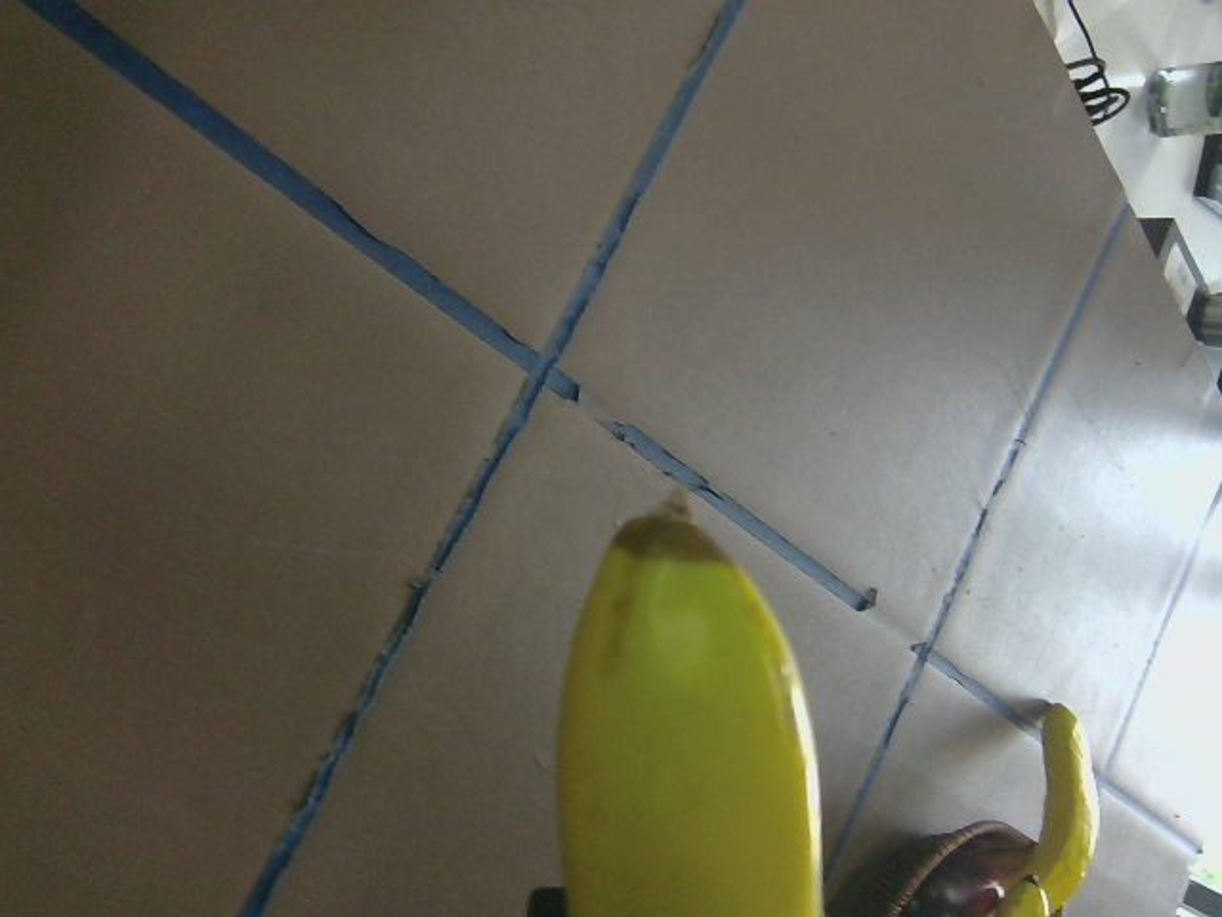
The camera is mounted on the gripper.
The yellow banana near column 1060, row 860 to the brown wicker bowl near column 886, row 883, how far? Looks like 0.152 m.
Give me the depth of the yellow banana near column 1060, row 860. Its depth is about 0.677 m.
